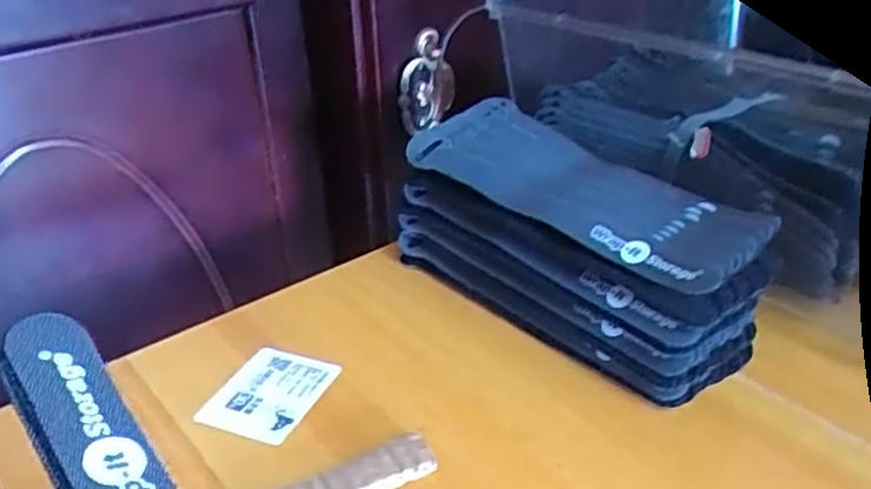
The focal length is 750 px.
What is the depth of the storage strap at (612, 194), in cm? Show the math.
Opposite edges: (430, 128), (746, 265)
Real size ≈ 18.4 cm
Size in pixels = √((746 - 430)² + (265 - 128)²) = 344 px
Distance = focal length · real size / size in pixels = 750 · 18.4 / 344 = 40.1 cm
